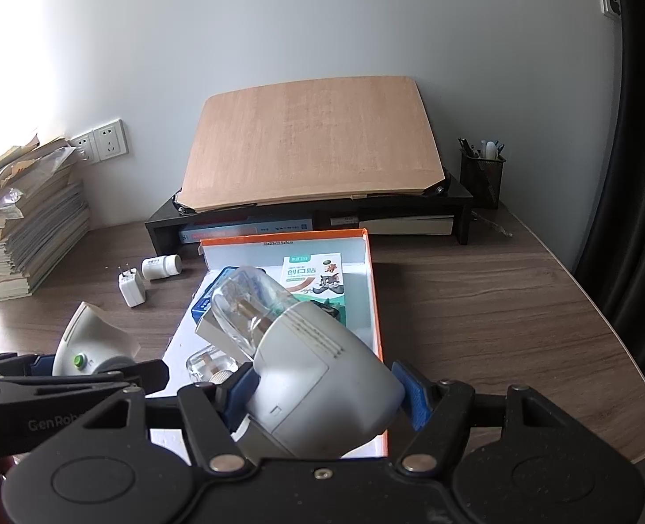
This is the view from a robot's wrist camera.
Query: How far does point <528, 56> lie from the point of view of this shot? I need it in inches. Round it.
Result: 18 inches or so.
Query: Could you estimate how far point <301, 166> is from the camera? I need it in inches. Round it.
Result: The camera is 18 inches from point <301, 166>.
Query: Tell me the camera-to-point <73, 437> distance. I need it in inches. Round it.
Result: About 2 inches.
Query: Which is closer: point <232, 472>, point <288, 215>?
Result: That would be point <232, 472>.
